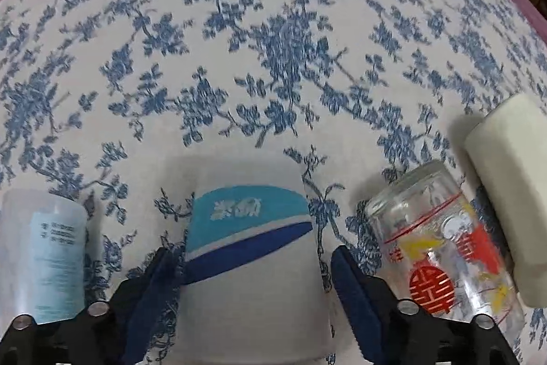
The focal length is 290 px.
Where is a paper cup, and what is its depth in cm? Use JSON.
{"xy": [254, 272], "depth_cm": 8.9}
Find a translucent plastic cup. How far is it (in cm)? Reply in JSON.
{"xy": [41, 258], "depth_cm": 10.3}
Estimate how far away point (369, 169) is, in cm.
17.3
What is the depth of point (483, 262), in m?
0.095
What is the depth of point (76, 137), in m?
0.176
